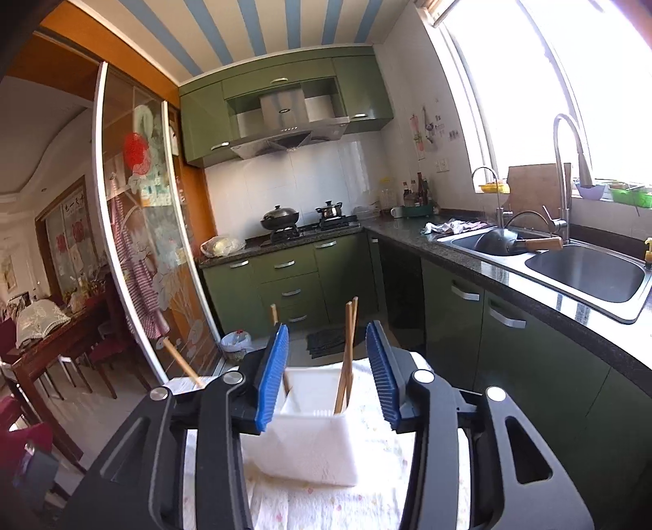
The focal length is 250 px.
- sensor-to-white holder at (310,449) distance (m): 0.19
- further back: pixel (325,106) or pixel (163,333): pixel (325,106)
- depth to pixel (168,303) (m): 1.29
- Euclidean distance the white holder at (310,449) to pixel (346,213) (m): 2.24
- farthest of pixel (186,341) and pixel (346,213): pixel (346,213)
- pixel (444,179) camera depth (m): 1.48
